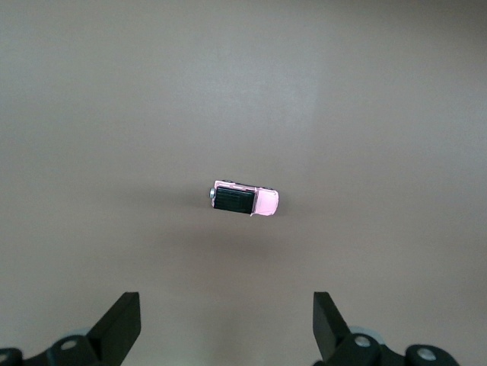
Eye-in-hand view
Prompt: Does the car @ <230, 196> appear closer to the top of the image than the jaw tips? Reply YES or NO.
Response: YES.

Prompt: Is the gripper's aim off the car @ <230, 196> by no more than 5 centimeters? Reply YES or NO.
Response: YES.

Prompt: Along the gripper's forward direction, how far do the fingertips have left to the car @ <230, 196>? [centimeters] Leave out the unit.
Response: 37.5

